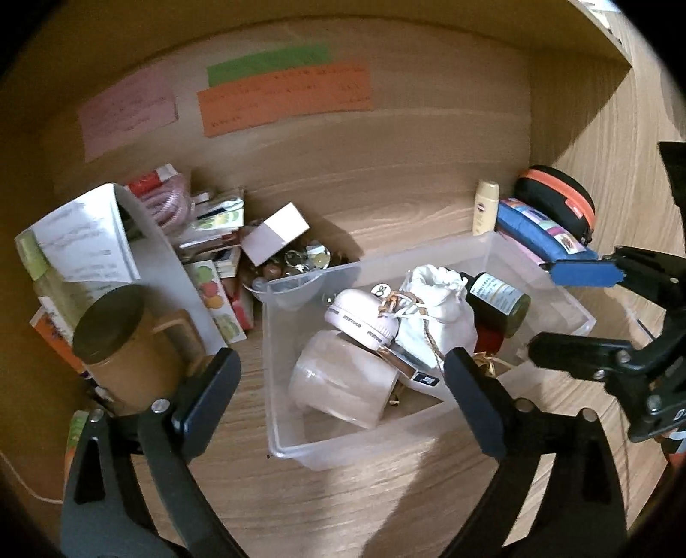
(1) How far is the wall notes located at [283, 101] located from the black-and-orange case located at [558, 200] in centimetres? A rough figure will do.
Solution: 40
(2) How much distance lies between the dark bottle located at [500, 298] and the white box located at [275, 234], point to point in centimetres? A rough figure will do.
Solution: 22
(3) I'd like the distance from the camera to the dark bottle located at [500, 298]. [centimetres] A rough figure will do.
Solution: 18
(4) Give me the depth of the surface at [453, 150]. [centimetres] A rough figure will do.
Solution: 34
(5) Tell me the distance between the camera and the counter located at [343, 481]. [centimetres] A rough figure will do.
Solution: 15
(6) Figure out the depth difference between the white box located at [275, 234] and the closer pink round case located at [365, 320]
[centimetres] A rough figure will do.
Solution: 7
(7) what is distance between the white drawstring pouch located at [437, 309] and the brown lidded mug located at [120, 348]
[centimetres] A rough figure will do.
Solution: 24
(8) From the camera, how far is the pale roll located at [343, 389] in centimetres? A rough figure will do.
Solution: 17
